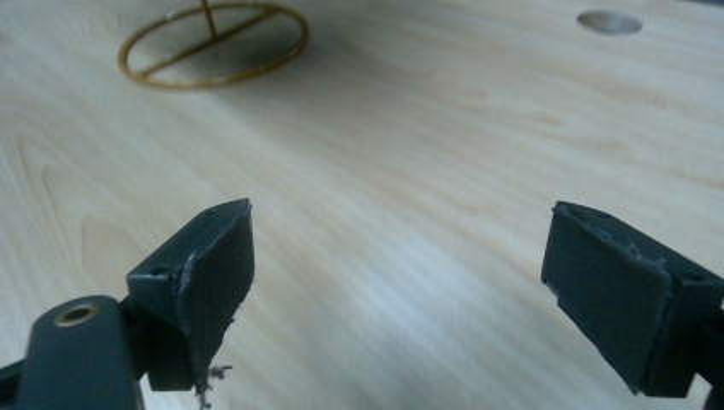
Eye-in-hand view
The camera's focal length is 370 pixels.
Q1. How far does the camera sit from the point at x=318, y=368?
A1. ~13.4 cm

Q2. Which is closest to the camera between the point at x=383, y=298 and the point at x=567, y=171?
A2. The point at x=383, y=298

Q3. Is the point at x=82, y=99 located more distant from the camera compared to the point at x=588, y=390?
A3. Yes

